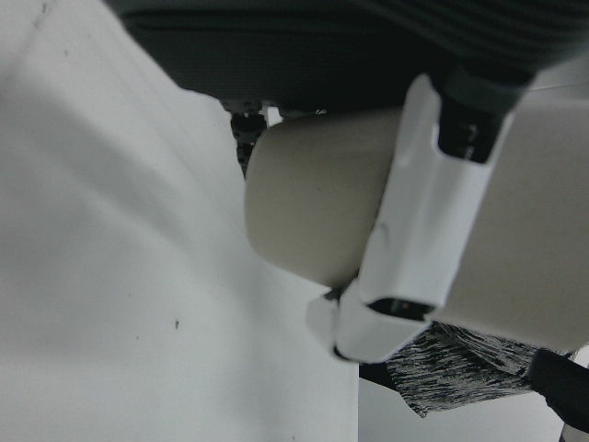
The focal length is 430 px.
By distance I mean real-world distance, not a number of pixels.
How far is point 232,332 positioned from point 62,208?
0.253 m

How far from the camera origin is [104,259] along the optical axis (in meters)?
0.281

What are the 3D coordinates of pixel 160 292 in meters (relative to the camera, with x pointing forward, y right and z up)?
(0.340, -0.108, -0.058)

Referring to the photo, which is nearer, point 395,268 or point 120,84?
point 395,268

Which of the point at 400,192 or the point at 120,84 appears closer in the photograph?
the point at 400,192

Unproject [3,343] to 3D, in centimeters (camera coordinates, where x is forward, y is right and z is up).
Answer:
(21.1, -14.6, -6.2)

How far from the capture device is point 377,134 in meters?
0.100

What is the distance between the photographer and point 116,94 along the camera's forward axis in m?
0.304

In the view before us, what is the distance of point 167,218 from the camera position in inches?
13.96

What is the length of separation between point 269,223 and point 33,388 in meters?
0.194

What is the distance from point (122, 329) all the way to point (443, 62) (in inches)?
11.27

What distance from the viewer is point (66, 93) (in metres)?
0.259

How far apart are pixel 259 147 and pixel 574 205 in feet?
0.244

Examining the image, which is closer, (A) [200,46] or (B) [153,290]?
(A) [200,46]

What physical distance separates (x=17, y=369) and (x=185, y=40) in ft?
0.708

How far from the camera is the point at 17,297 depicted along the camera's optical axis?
0.720 ft

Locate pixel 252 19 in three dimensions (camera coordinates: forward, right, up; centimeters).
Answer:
(7.1, -0.7, 3.3)

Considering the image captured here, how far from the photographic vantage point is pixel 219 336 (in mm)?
429

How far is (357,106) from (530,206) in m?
0.042

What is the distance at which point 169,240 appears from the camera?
0.355 meters

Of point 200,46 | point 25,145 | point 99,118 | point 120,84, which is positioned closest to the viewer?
point 200,46

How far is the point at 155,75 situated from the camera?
1.153ft

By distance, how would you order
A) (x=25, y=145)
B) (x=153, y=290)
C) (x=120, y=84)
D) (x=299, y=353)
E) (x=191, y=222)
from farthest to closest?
(x=299, y=353) → (x=191, y=222) → (x=153, y=290) → (x=120, y=84) → (x=25, y=145)
